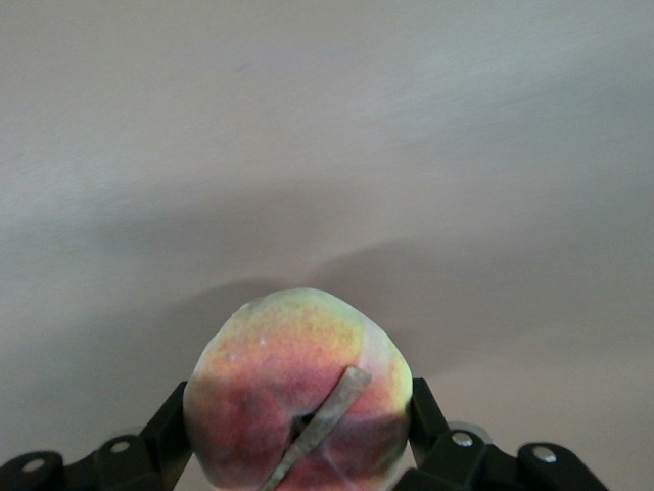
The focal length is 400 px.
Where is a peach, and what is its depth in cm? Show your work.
Pixel: (271, 367)
Edge pixels: (186, 389), (411, 389)
Apparent size = 411 - 186 = 225 px
Physical size ≈ 7.5 cm
Distance from the camera = focal length × physical size / apparent size = 400 × 7.5 / 225 = 13.3 cm
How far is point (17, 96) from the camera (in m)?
0.180
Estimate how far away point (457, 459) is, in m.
0.099
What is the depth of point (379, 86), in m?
0.183
